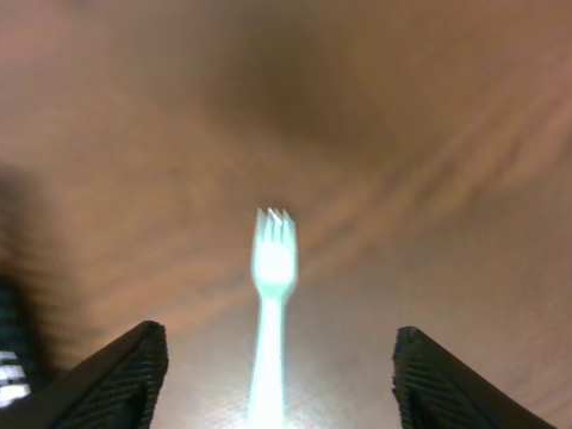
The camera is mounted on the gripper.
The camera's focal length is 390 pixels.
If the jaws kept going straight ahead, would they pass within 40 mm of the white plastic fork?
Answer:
No.
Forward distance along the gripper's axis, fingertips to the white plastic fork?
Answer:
Around 157 mm forward.
